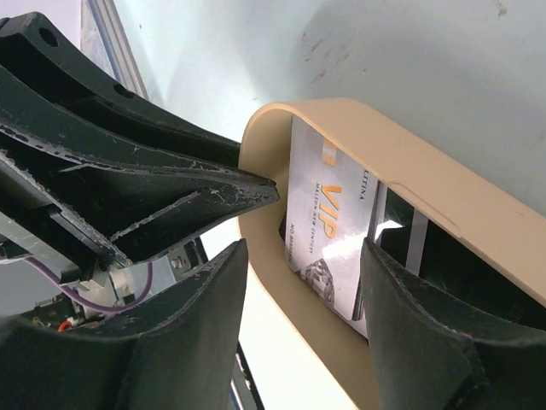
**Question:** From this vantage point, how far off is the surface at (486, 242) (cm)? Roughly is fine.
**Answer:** ~9 centimetres

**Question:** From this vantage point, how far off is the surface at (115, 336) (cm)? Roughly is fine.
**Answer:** ~6 centimetres

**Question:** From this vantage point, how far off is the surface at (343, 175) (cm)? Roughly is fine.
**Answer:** ~15 centimetres

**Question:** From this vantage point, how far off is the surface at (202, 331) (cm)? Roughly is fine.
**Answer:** ~9 centimetres

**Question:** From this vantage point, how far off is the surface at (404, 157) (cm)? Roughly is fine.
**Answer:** ~12 centimetres

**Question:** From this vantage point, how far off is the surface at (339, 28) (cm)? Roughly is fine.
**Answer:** ~16 centimetres

